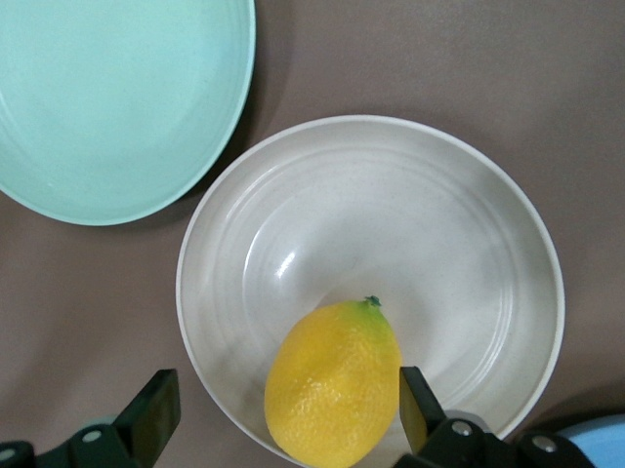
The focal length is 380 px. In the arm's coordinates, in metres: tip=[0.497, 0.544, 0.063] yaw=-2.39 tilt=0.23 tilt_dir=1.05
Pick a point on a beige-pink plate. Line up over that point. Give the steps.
Beige-pink plate: pixel (390, 196)
Spot straight below the gripper: (290, 371)
Offset right in the image: about 0.039 m
Offset up in the image: about 0.073 m
Image right, in the arm's axes = (cos(yaw), sin(yaw)) = (cos(-2.39), sin(-2.39)) = (-0.731, -0.683)
Image up, in the arm's axes = (-sin(yaw), cos(yaw)) = (0.683, -0.731)
Move = offset right * image right + offset up * image up = 0.039 * (-0.731, -0.683) + 0.073 * (0.683, -0.731) = (0.021, -0.080) m
Goal = tip + move = (0.497, 0.544) + (0.021, -0.080) = (0.518, 0.464) m
Distance to move = sqrt(0.021^2 + (-0.080)^2) = 0.083 m
Lined up already (within 0.02 m)? 0.083 >= 0.02, so no
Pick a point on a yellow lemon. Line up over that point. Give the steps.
Yellow lemon: pixel (335, 380)
Spot straight below the gripper: (290, 371)
Offset right in the image: about 0.021 m
Offset up in the image: about 0.000 m
Image right, in the arm's axes = (cos(yaw), sin(yaw)) = (cos(-2.39), sin(-2.39)) = (-0.731, -0.683)
Image up, in the arm's axes = (-sin(yaw), cos(yaw)) = (0.683, -0.731)
Move = offset right * image right + offset up * image up = 0.021 * (-0.731, -0.683) + 0.000 * (0.683, -0.731) = (-0.015, -0.014) m
Goal = tip + move = (0.497, 0.544) + (-0.015, -0.014) = (0.482, 0.530) m
Distance to move = sqrt((-0.015)^2 + (-0.014)^2) = 0.021 m
Lined up already (within 0.02 m)? 0.021 >= 0.02, so no
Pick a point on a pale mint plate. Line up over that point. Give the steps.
Pale mint plate: pixel (106, 97)
Spot straight below the gripper: (290, 371)
Offset right in the image: about -0.125 m
Offset up in the image: about 0.130 m
Image right, in the arm's axes = (cos(yaw), sin(yaw)) = (cos(-2.39), sin(-2.39)) = (-0.731, -0.683)
Image up, in the arm's axes = (-sin(yaw), cos(yaw)) = (0.683, -0.731)
Move = offset right * image right + offset up * image up = -0.125 * (-0.731, -0.683) + 0.130 * (0.683, -0.731) = (0.180, -0.010) m
Goal = tip + move = (0.497, 0.544) + (0.180, -0.010) = (0.677, 0.534) m
Distance to move = sqrt(0.180^2 + (-0.010)^2) = 0.180 m
Lined up already (within 0.02 m)? 0.180 >= 0.02, so no
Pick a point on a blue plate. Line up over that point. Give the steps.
Blue plate: pixel (598, 447)
Spot straight below the gripper: (290, 371)
Offset right in the image: about 0.142 m
Offset up in the image: about -0.046 m
Image right, in the arm's axes = (cos(yaw), sin(yaw)) = (cos(-2.39), sin(-2.39)) = (-0.731, -0.683)
Image up, in the arm's axes = (-sin(yaw), cos(yaw)) = (0.683, -0.731)
Move = offset right * image right + offset up * image up = 0.142 * (-0.731, -0.683) + (-0.046) * (0.683, -0.731) = (-0.135, -0.063) m
Goal = tip + move = (0.497, 0.544) + (-0.135, -0.063) = (0.362, 0.481) m
Distance to move = sqrt((-0.135)^2 + (-0.063)^2) = 0.149 m
Lined up already (within 0.02 m)? 0.149 >= 0.02, so no
